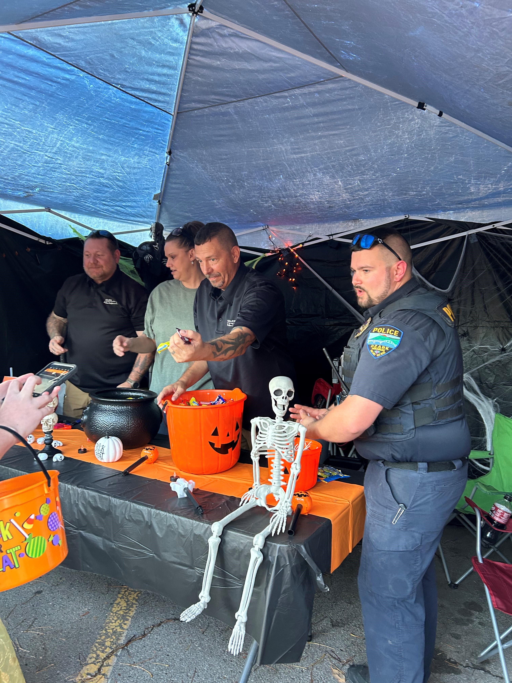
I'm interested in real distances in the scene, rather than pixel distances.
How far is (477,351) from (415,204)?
1.41 metres

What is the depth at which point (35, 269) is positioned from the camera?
15.5ft

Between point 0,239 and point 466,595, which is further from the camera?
point 0,239

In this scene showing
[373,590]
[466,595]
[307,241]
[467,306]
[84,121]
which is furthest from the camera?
[307,241]

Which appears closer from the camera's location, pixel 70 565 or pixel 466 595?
pixel 70 565

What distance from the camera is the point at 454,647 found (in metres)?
2.37

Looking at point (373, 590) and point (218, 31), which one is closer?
point (373, 590)

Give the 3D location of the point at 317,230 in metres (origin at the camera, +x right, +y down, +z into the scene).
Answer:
(0.65, -1.17, 4.93)

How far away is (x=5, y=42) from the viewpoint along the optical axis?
2531 millimetres

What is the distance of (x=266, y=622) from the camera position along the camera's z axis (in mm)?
1562

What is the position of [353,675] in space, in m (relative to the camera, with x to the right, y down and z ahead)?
(0.42, 1.45, 2.03)

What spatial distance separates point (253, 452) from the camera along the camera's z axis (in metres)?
1.75

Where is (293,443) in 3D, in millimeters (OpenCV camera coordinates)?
(140, 381, 1738)

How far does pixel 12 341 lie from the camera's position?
4512mm

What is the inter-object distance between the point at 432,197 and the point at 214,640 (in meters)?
3.54

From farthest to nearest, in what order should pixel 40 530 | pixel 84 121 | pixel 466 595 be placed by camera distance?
pixel 84 121 → pixel 466 595 → pixel 40 530

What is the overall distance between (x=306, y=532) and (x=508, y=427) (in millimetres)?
2358

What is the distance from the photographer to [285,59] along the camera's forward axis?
8.34 ft

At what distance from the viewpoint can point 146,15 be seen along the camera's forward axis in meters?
2.42

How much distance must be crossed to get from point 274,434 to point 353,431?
0.93 feet

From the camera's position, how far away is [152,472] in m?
2.27

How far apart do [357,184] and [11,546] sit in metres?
3.50

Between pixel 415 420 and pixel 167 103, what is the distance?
277cm
